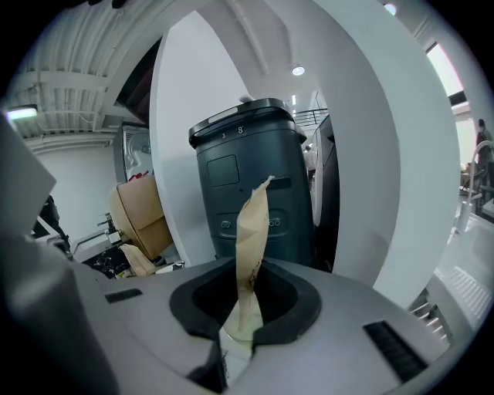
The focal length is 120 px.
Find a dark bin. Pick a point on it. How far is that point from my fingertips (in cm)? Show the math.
Where the fingertips would meet: at (241, 253), depth ≈ 10.7 cm
Dark bin: at (251, 142), depth ≈ 43.5 cm
Forward = object depth − fingertip depth = 43.5 − 10.7 = 32.8 cm
Right of the fingertips ≈ 1.7 cm
Down from the fingertips ≈ -27.5 cm
Distance = √(forward² + right² + down²) = √(32.8² + 1.7² + (-27.5)²) = 42.8 cm
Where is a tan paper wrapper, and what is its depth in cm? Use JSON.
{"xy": [252, 222], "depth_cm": 7.9}
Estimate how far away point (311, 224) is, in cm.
49.7
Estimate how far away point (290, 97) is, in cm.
396.9
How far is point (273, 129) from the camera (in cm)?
41.0
